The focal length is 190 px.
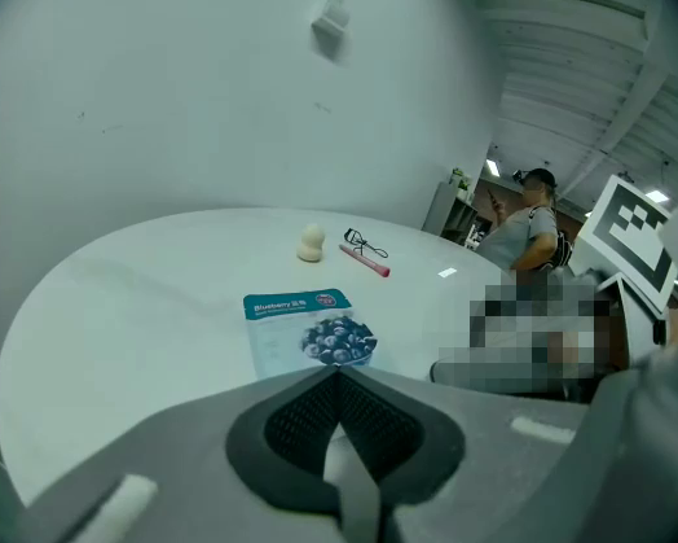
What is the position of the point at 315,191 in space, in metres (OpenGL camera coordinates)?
(-0.075, 0.256, -0.592)

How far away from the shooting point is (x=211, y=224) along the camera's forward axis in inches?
13.10

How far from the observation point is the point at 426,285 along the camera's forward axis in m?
0.340

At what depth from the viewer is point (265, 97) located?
358mm

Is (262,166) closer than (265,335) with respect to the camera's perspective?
No

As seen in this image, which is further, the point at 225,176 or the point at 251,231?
the point at 225,176

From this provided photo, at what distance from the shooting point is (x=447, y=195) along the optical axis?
107.2cm

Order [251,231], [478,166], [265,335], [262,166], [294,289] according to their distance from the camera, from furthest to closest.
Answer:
[478,166], [262,166], [251,231], [294,289], [265,335]

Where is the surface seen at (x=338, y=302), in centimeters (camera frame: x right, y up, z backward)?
(-0.1, -3.7, -22.8)

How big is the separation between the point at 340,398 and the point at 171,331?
0.489ft

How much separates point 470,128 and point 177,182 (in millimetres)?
1672

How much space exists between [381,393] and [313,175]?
603 millimetres

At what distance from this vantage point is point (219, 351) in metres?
0.134

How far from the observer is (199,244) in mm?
261

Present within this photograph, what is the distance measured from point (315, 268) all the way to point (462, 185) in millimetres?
1332

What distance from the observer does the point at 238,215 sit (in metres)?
0.408

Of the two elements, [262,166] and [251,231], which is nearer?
[251,231]

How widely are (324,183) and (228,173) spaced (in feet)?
0.976

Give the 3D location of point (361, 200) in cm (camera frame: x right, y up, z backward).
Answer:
(9.1, 28.3, -74.7)

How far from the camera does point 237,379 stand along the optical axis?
4.75 inches

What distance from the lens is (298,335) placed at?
0.570 ft

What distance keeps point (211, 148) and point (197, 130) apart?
0.052 meters

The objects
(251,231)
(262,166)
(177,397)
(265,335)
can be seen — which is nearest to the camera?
(177,397)
